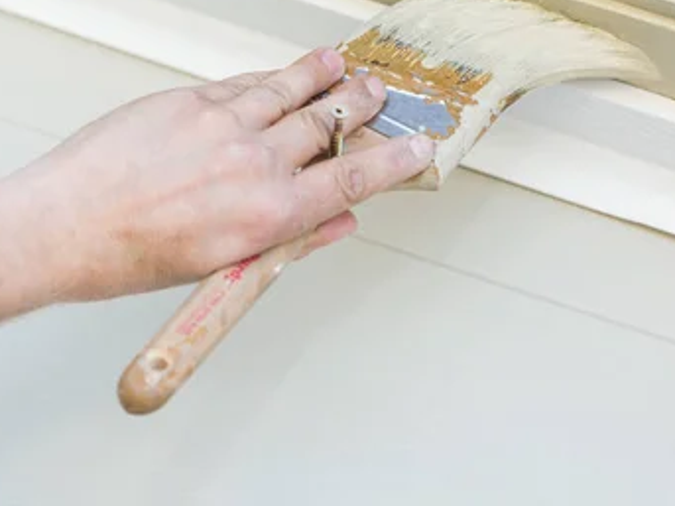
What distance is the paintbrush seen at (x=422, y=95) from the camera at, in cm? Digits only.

78.7

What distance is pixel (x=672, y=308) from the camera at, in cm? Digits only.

83.8

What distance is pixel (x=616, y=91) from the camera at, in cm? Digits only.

84.8

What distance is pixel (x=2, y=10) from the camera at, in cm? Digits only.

92.5

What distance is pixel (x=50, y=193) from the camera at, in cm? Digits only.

74.5

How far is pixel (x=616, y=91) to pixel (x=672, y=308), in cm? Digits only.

9.9

